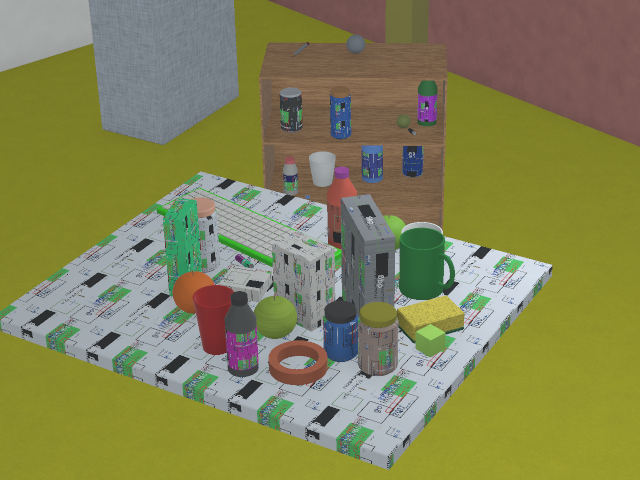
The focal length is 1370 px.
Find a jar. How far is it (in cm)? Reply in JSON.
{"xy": [340, 331], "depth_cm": 246.5}
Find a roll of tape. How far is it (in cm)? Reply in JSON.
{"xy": [298, 374], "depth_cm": 243.4}
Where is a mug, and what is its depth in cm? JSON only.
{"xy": [423, 264], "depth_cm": 264.1}
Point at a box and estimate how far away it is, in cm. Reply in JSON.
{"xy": [181, 240], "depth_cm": 263.9}
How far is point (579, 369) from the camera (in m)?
3.786
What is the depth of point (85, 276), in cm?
278.3
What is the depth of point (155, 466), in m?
3.458
